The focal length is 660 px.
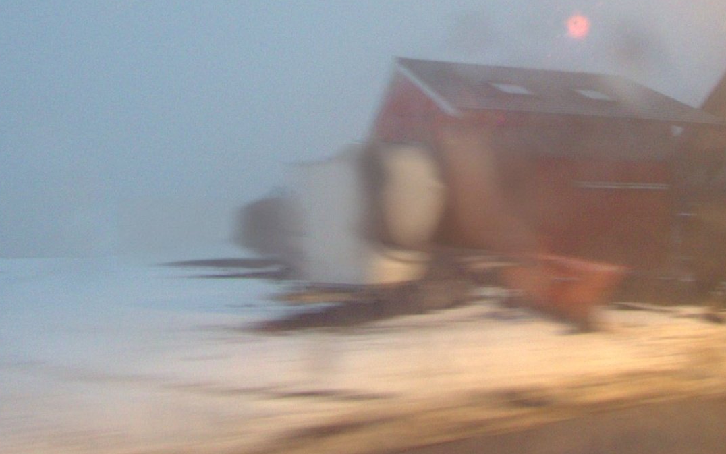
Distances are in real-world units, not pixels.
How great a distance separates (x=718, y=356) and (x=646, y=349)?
0.69 metres

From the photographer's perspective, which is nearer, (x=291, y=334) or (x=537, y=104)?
(x=291, y=334)

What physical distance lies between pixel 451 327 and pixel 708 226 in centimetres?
1102

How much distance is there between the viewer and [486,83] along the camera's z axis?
825 inches

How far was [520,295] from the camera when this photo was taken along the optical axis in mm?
10335

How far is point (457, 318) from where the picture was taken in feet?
31.2

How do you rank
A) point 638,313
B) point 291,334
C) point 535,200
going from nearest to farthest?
1. point 291,334
2. point 638,313
3. point 535,200

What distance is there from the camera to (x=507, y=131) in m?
20.1

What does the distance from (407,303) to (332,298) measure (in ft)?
5.61

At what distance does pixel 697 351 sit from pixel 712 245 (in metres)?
11.8

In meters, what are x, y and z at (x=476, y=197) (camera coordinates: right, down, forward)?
(1.97, -0.49, 11.45)

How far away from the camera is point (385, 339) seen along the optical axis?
8.12 metres

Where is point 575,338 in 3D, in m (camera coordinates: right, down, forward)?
(2.55, 1.28, 7.83)

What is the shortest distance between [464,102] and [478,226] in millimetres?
7931

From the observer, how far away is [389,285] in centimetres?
975

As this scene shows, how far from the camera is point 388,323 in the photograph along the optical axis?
937 centimetres

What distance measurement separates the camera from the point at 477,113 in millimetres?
19774

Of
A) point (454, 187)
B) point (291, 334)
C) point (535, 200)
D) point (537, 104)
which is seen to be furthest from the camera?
point (535, 200)

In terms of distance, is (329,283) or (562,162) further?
(562,162)

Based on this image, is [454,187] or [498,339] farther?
[454,187]

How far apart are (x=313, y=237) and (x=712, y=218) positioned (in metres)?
11.6

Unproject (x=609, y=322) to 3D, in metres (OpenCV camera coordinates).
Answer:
(3.30, 1.22, 8.73)

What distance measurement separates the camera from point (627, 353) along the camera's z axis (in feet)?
22.7
